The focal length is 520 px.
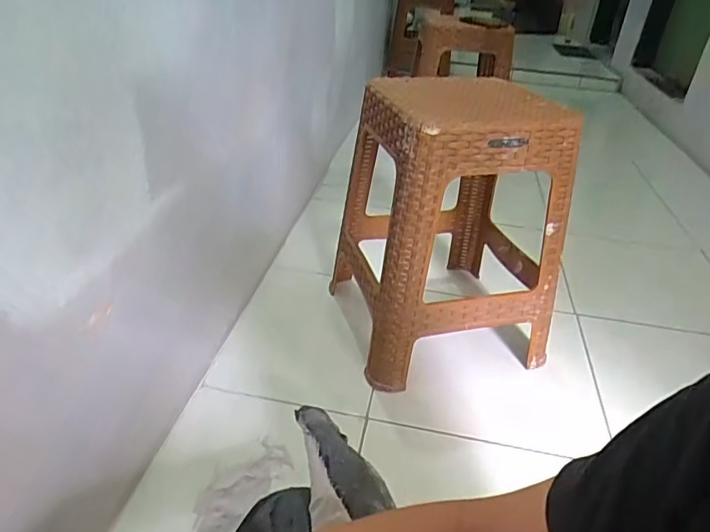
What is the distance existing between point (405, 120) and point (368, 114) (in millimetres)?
176

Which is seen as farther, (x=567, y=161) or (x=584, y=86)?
(x=584, y=86)

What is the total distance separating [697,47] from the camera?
6.632ft

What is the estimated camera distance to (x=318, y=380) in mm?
926

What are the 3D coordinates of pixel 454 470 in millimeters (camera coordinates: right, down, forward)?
(159, 325, 819)

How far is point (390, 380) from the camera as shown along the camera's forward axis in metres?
0.90

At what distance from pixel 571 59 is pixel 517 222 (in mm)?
1397

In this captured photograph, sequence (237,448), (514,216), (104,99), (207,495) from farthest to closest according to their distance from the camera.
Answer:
(514,216) > (237,448) > (207,495) > (104,99)

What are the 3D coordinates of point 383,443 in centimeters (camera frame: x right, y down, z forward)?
(4.7, 28.6, 82.9)

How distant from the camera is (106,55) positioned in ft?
1.78

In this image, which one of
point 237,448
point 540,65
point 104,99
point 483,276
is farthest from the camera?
point 540,65

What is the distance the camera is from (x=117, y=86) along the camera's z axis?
577mm

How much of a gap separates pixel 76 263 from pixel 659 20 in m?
2.75

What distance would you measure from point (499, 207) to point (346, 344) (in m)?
0.60

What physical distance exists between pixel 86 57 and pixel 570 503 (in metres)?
0.57

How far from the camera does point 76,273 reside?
0.55 meters

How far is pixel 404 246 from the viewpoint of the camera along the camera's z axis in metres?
0.79

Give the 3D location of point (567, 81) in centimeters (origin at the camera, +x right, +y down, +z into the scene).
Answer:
(98.0, -85.4, 237.8)

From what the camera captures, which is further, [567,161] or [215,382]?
[215,382]

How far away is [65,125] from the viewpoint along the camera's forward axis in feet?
1.67

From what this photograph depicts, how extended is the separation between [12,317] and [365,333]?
2.457ft

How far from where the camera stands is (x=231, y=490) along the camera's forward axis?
2.389ft

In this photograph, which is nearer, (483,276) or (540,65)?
(483,276)
